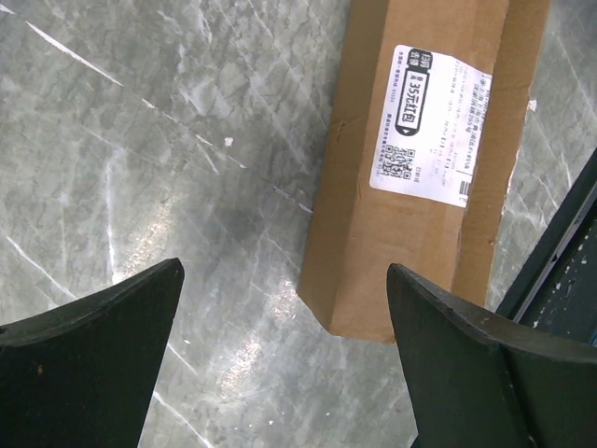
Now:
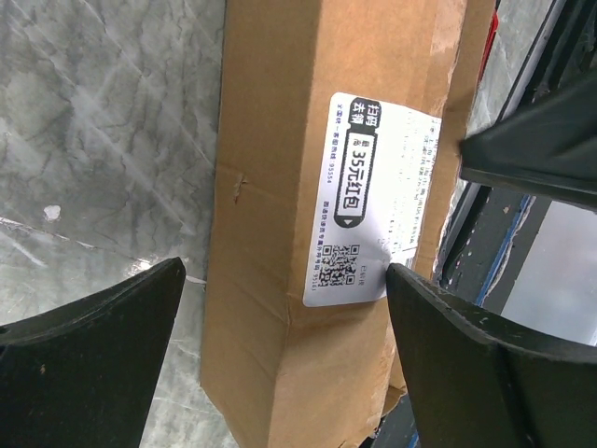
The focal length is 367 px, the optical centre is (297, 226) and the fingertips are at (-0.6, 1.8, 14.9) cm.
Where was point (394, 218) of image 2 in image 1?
[445, 137]
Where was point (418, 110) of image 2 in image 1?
[465, 63]
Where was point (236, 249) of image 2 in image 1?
[333, 171]
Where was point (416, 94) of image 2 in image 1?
[462, 51]
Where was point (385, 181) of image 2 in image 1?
[436, 106]
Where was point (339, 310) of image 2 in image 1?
[397, 197]
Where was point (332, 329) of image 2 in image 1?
[392, 212]
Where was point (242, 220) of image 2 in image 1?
[339, 149]
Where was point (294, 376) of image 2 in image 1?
[360, 242]
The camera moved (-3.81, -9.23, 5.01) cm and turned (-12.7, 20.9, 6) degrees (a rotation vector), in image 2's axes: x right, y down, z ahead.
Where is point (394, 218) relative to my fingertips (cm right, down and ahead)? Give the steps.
Same point in image 1: (445, 137)
Lens distortion: small
Corrected for the turn = (445, 137) rotated by (12.7, -20.9, -6) degrees = (295, 45)
Shift in y = 45 - 218 = -173 px
Pixels from centre = 45 - 226 = -181 px
Depth = (focal length × move down - pixels from centre × move ahead) / shift = (367 × (-9.23) - (-181) × 5.01) / (-173) = (-3387.41 - (-906.81)) / (-173) = -2480.6 / (-173) = 14.3 cm
Right of the camera = (x - centre x) × depth / focal length = (394 - 297) × 14.3 / 367 = 3.8 cm
Down from the camera = (y - centre y) × depth / focal length = (218 - 226) × 14.3 / 367 = -0.3 cm
Offset = (right, down, depth) - fingertips = (3.8, -0.3, 14.3) - (-0.6, 1.8, 14.9) = (4.4, -2.1, -0.6) cm
Between the fingers? no
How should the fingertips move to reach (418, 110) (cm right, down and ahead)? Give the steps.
Same point in image 1: (465, 63)
Lens distortion: small
Corrected for the turn = (465, 63) rotated by (12.7, -20.9, -6) degrees = (310, -37)
Shift in y = -37 - 110 = -147 px
Pixels from centre = -37 - 226 = -263 px
Depth = (focal length × move down - pixels from centre × move ahead) / shift = (367 × (-9.23) - (-263) × 5.01) / (-147) = (-3387.41 - (-1317.63)) / (-147) = -2069.78 / (-147) = 14.1 cm
Right of the camera = (x - centre x) × depth / focal length = (418 - 297) × 14.1 / 367 = 4.6 cm
Down from the camera = (y - centre y) × depth / focal length = (110 - 226) × 14.1 / 367 = -4.5 cm
Offset = (right, down, depth) - fingertips = (4.6, -4.5, 14.1) - (-0.6, 1.8, 14.9) = (5.2, -6.3, -0.8) cm
Between the fingers? no
